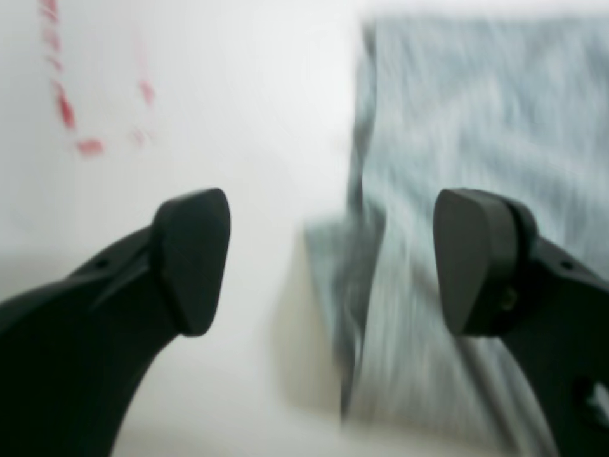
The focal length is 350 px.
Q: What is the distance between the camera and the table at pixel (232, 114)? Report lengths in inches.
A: roughly 11.3 in
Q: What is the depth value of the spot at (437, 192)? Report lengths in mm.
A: roughly 241 mm
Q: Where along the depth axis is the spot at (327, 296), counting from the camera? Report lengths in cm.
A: roughly 25.2 cm
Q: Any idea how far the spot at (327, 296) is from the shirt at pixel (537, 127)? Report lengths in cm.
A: roughly 19.4 cm
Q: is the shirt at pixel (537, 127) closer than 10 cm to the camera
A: no
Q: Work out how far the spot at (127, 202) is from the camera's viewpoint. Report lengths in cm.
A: roughly 30.6 cm
